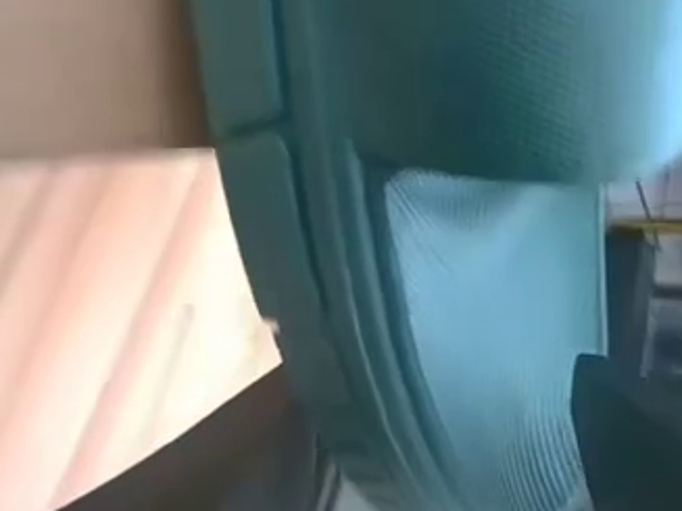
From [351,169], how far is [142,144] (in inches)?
1.39

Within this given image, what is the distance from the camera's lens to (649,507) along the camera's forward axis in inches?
3.15

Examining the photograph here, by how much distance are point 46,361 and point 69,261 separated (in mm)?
36

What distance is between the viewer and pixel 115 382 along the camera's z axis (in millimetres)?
264

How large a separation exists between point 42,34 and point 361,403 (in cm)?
5.9

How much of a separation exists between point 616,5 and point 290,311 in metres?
0.051

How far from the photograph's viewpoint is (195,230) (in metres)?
0.294

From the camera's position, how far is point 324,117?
0.076m

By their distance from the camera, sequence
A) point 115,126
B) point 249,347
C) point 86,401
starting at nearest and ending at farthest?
1. point 115,126
2. point 86,401
3. point 249,347

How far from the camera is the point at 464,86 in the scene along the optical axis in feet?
0.242

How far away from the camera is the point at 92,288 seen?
256 millimetres

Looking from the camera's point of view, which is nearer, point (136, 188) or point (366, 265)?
point (366, 265)

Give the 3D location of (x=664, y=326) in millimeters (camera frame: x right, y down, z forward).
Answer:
(1175, 257, 2375)

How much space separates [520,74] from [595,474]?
58mm

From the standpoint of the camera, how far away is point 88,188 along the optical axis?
0.829 ft

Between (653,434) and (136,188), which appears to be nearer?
(653,434)

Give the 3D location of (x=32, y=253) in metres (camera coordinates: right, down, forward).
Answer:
(-0.104, -0.001, 0.236)

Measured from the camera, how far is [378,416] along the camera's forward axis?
0.278ft

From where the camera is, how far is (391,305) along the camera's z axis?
0.082 meters

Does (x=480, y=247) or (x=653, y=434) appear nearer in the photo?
(x=653, y=434)

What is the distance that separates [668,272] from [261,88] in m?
2.770

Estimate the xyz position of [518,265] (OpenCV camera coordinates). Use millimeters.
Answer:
(29, 2, 108)

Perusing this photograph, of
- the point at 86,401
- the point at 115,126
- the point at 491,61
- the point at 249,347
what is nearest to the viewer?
the point at 491,61
